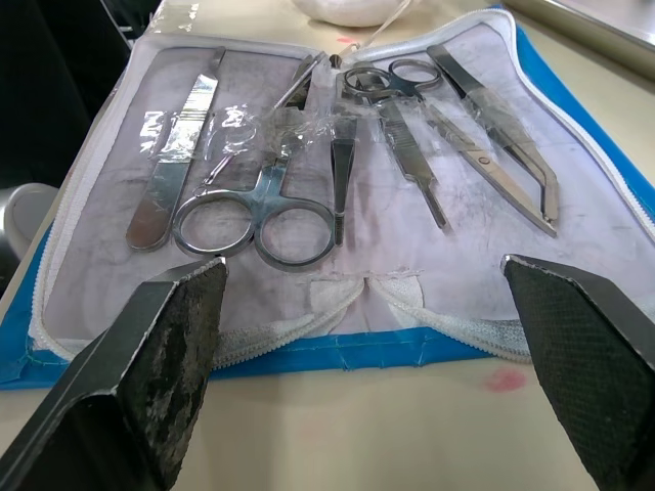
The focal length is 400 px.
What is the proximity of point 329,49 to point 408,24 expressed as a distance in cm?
5.1

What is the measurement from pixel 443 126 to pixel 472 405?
97 millimetres

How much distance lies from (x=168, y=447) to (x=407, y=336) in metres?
0.053

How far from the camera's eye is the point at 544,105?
5.63 inches

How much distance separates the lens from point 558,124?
0.448 feet

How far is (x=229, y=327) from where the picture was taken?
0.092 meters

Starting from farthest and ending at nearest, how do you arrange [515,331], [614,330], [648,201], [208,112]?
1. [208,112]
2. [648,201]
3. [515,331]
4. [614,330]

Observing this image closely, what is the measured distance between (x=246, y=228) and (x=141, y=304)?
4.6 centimetres

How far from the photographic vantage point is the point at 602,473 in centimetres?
6.5

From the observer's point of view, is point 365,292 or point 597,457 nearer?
point 597,457

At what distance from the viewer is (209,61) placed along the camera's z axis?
17.3cm

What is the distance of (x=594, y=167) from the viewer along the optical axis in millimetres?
121

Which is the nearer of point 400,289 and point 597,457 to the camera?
point 597,457

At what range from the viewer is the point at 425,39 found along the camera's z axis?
187 millimetres

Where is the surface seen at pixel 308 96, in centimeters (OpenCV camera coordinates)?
(-0.6, -5.6, 15.5)

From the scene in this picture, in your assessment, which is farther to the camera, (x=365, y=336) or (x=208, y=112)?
(x=208, y=112)

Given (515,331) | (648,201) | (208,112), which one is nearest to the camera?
(515,331)

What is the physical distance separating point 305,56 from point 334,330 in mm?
133

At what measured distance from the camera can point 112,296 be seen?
93 mm

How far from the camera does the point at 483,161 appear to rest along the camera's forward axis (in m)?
0.126

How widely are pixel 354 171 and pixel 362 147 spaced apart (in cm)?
1.2

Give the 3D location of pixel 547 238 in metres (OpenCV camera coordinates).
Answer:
(0.060, -0.001, 0.107)

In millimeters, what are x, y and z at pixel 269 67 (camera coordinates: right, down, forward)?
(-24, -74, 171)
